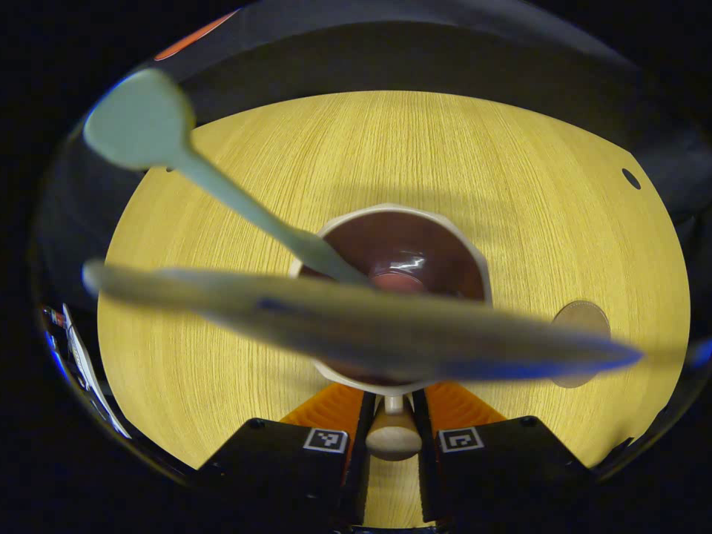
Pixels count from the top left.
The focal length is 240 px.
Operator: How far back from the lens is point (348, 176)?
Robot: Its depth is about 31.9 cm.
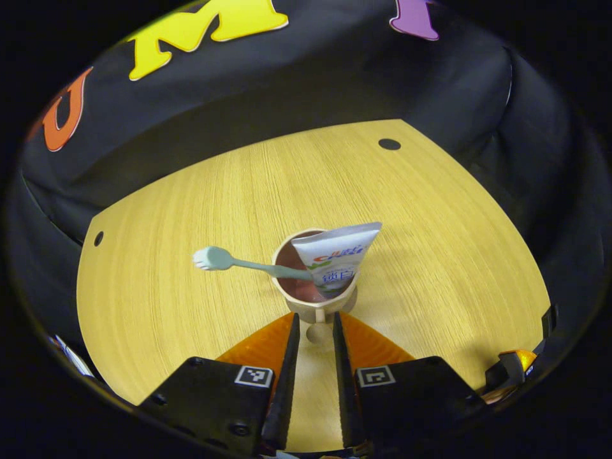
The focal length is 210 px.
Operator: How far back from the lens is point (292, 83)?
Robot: Its depth is about 30.2 cm.
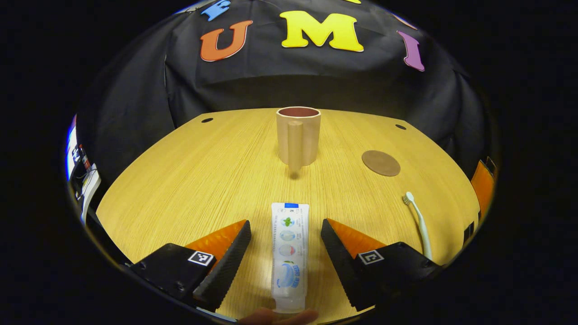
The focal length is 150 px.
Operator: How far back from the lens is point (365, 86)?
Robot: Its depth is about 45.0 cm.
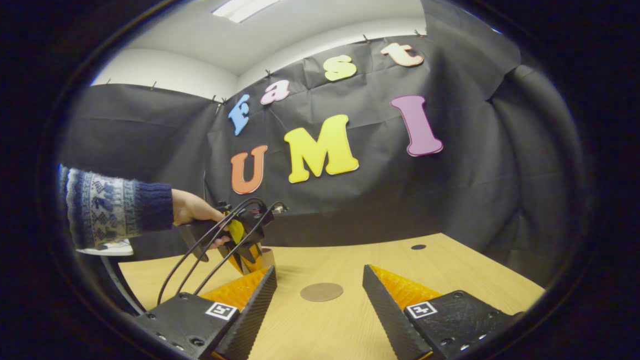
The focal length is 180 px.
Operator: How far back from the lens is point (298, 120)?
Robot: Its depth is about 89.6 cm.
